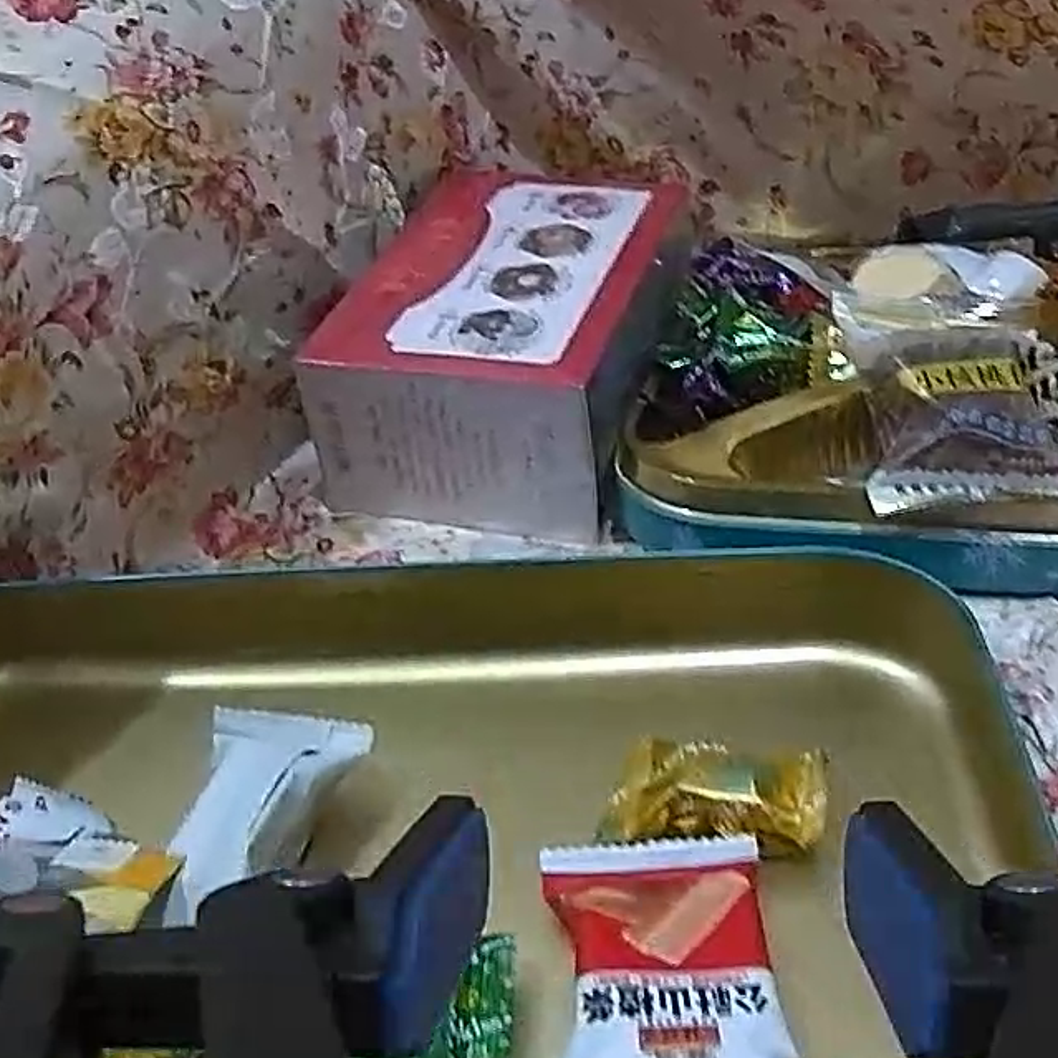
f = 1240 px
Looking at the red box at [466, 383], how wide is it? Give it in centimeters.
10.7 centimeters
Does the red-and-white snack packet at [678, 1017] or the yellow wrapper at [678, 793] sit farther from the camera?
the yellow wrapper
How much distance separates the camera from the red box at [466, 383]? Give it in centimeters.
36.8 centimeters
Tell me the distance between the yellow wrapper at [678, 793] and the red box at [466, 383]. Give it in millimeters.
149 millimeters
